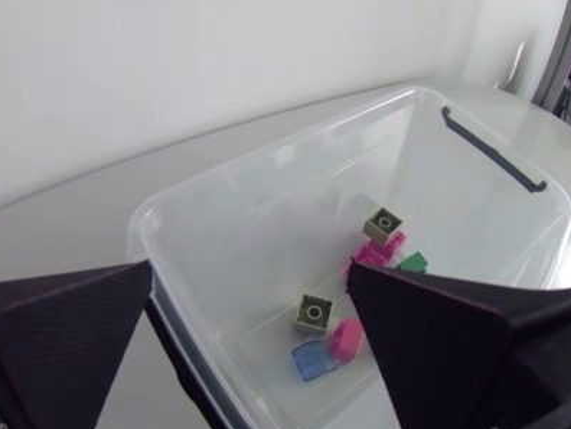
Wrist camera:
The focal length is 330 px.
the spot at pixel (x=167, y=29) depth from viewpoint (centimetres): 34.9
the spot at pixel (x=525, y=218) depth from viewpoint (centimetres): 23.7
the spot at pixel (x=328, y=44) depth from viewpoint (centimetres): 49.5
